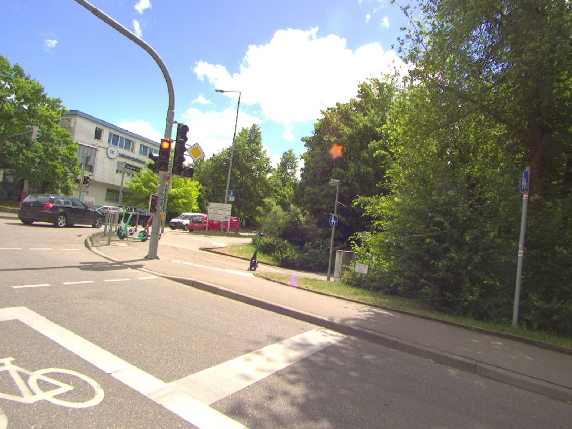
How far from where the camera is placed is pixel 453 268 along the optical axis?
7358 millimetres

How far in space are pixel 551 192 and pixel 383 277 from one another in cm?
534

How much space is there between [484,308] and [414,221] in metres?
2.27

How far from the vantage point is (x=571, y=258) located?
653cm

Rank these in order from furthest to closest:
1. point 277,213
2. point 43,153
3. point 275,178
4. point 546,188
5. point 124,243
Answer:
point 43,153 > point 275,178 > point 277,213 > point 124,243 > point 546,188

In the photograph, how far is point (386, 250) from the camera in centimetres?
1125

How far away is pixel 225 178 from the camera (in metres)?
29.7

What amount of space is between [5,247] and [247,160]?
1904 centimetres

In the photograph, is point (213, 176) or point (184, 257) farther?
point (213, 176)

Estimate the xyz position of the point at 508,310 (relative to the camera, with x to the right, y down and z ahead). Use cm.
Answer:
(466, 194, 714)

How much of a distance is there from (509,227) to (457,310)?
208 cm

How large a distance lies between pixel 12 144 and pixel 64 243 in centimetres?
2253

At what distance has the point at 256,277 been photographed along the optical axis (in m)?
9.59

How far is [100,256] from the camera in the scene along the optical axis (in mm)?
9531

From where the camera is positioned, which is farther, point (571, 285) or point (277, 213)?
point (277, 213)

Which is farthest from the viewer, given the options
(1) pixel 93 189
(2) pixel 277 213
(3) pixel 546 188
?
(1) pixel 93 189

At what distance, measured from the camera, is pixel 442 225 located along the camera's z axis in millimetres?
8422

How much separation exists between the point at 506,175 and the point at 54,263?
10237 mm

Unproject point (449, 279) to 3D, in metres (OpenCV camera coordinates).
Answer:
(3.57, 1.36, 7.51)

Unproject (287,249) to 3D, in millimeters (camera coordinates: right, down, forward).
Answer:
(127, 1868, 19319)

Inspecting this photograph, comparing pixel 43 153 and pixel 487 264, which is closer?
pixel 487 264

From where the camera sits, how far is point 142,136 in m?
46.5

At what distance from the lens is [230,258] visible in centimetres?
1577
